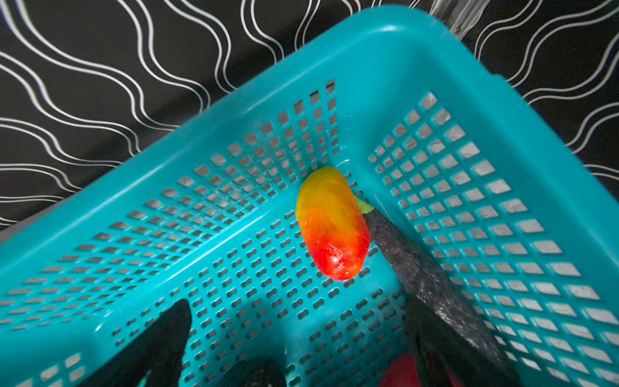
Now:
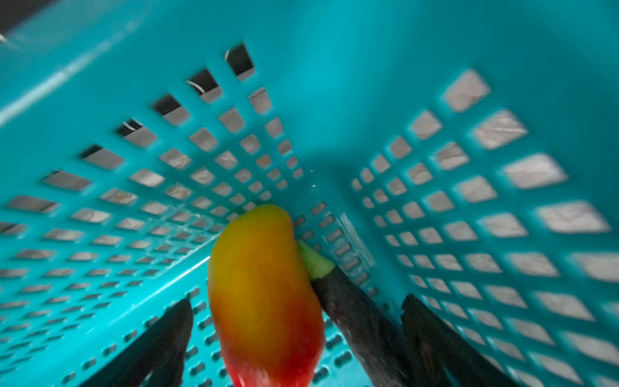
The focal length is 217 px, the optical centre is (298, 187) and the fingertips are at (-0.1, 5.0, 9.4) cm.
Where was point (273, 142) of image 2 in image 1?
[329, 128]
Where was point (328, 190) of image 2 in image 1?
[353, 164]
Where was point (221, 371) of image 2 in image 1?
[297, 273]
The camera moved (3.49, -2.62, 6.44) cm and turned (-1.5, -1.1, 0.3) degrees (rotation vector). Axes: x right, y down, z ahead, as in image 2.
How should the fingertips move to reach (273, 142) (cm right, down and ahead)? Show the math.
Same point in image 1: (329, 128)
Lens distortion: small
With the camera's turn undone = (329, 128) rotated by (1.5, 1.1, -0.3) degrees = (333, 121)
Parallax in x = 333 − 273 = 60 px
Pixels from centre = 333 − 298 = 35 px
Depth = (focal length × move right − pixels from centre × move ahead) / parallax = (217 × 3.49 − 35 × 6.44) / 60 = (757.33 − 225.4) / 60 = 531.93 / 60 = 8.9 cm
Right of the camera = (x − centre x) × depth / focal length = (273 − 298) × 8.9 / 217 = -1.0 cm
Down from the camera = (y − centre y) × depth / focal length = (142 − 187) × 8.9 / 217 = -1.8 cm
Offset = (right, down, depth) − fingertips = (-1.0, -1.8, 8.9) − (-0.1, 5.0, 9.4) = (-0.9, -6.8, -0.5) cm
Between the fingers? no
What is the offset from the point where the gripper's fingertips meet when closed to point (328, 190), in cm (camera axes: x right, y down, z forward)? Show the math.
Same point in image 1: (353, 164)
Lens distortion: small, but non-square pixels can throw off triangulation
Estimated depth ≈ 12.9 cm
Right of the camera = (x − centre x) × depth / focal length = (328 − 298) × 12.9 / 217 = 1.8 cm
Down from the camera = (y − centre y) × depth / focal length = (190 − 187) × 12.9 / 217 = 0.2 cm
Offset = (right, down, depth) − fingertips = (1.8, 0.2, 12.9) − (-0.1, 5.0, 9.4) = (1.9, -4.8, 3.5) cm
Between the fingers? no
